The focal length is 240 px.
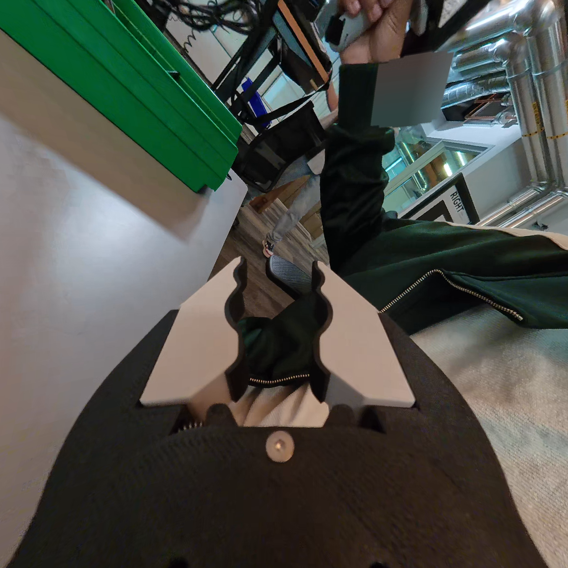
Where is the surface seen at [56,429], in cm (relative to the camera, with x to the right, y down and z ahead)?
(-11.8, 7.5, 12.3)

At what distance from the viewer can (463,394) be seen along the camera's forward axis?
20.1cm

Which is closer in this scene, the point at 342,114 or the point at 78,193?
the point at 78,193

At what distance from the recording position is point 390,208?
4.295m

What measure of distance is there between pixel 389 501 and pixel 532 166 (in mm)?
3574

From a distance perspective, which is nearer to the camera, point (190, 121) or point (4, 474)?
point (4, 474)

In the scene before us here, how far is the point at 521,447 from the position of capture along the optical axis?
155mm

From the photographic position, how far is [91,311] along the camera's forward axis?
0.169m

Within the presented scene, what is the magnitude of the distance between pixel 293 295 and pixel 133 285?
0.829ft

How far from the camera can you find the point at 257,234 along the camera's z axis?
255.9 cm

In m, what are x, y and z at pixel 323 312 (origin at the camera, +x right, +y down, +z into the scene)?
(0.017, 0.012, 0.103)

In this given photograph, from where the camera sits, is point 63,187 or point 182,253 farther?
point 182,253

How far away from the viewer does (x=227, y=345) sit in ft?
0.257

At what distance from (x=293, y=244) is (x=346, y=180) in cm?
309.9

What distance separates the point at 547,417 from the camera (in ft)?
0.531

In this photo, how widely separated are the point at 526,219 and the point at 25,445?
3.476m

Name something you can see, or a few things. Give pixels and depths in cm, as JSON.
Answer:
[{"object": "green bin", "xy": [123, 89], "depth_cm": 29.7}]

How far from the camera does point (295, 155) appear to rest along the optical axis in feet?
6.081
